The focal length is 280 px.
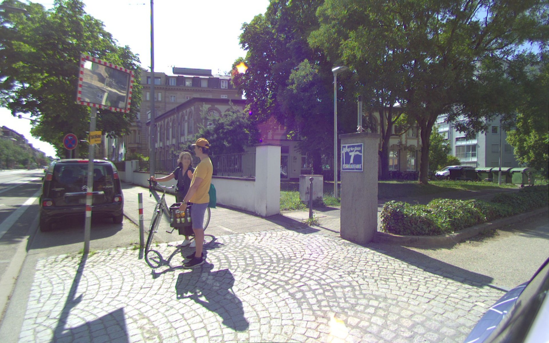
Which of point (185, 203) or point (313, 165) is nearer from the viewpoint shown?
point (185, 203)

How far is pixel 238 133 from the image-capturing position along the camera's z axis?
68.9 ft

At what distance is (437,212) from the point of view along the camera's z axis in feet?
18.7

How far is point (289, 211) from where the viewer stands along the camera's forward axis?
26.5ft

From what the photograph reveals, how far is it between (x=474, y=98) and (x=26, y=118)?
3625 centimetres

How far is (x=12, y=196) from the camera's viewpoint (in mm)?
13823

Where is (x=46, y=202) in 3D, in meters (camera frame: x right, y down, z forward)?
(-4.85, 0.72, 6.13)

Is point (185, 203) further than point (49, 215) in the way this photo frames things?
No

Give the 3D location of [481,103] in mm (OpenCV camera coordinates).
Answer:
(7009, -2088, 9441)

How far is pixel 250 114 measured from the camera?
22.0m

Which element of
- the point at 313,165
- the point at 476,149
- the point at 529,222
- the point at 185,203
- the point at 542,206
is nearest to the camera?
the point at 185,203

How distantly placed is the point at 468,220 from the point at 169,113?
111 ft

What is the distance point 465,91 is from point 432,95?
166 centimetres

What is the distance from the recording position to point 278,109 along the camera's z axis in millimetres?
19466

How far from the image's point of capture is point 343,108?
1409cm

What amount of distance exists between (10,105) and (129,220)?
100ft

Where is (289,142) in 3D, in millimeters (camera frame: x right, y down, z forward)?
(1826, -2338, 27228)

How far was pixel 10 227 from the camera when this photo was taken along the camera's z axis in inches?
268

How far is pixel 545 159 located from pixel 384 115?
962 inches

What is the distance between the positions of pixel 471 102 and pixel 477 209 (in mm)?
5457

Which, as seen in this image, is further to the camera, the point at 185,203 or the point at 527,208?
the point at 527,208

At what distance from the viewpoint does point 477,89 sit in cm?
945

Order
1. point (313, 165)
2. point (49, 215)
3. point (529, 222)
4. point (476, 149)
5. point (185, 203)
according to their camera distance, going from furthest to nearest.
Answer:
1. point (476, 149)
2. point (313, 165)
3. point (529, 222)
4. point (49, 215)
5. point (185, 203)
